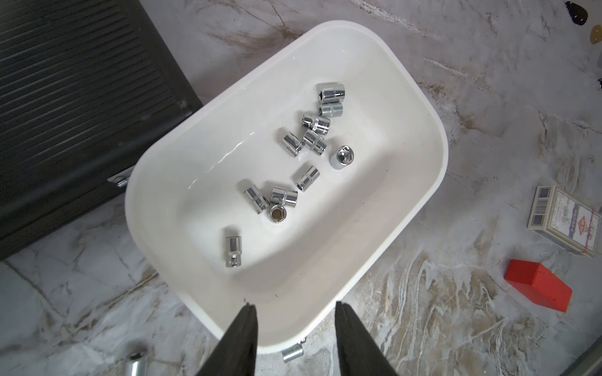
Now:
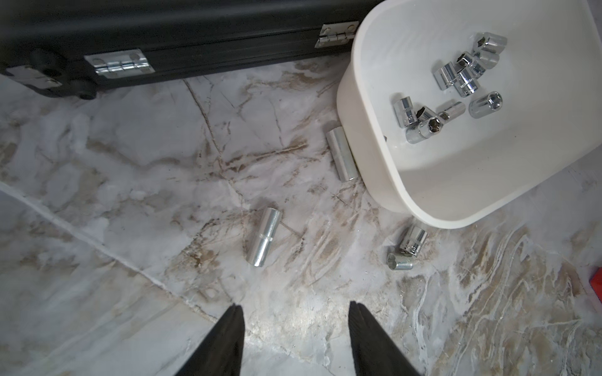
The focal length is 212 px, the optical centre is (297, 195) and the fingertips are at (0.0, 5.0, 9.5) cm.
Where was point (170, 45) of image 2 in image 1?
out of view
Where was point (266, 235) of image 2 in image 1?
out of view
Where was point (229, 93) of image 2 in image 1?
[59, 252]
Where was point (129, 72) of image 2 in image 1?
out of view
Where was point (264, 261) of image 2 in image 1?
out of view
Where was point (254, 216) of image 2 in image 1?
[120, 367]
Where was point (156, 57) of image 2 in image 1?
out of view
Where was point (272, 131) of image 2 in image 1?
[118, 271]
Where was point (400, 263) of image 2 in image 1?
[287, 355]
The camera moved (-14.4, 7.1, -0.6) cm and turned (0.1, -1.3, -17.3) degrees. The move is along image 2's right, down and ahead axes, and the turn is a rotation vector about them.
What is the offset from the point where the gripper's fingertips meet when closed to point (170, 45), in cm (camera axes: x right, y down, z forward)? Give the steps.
In image 1: out of view, so can't triangulate
Depth ≈ 14.0 cm
Right of the camera ≈ -8.4 cm
Down from the camera ≈ -9.3 cm
Offset = (right, down, depth) − fingertips = (-8.4, -9.3, 14.0) − (0.0, 5.0, 9.5) = (-8.4, -14.3, 4.5) cm
Would closing now pinch that exact spot? no
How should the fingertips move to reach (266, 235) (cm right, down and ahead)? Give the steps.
In image 1: out of view, so can't triangulate
Depth ≈ 18.0 cm
Right of the camera ≈ -2.6 cm
Down from the camera ≈ 3.2 cm
Offset = (right, down, depth) − fingertips = (-2.6, 3.2, 18.0) − (0.0, 5.0, 9.5) = (-2.6, -1.8, 8.5) cm
Would closing now pinch that exact spot? no
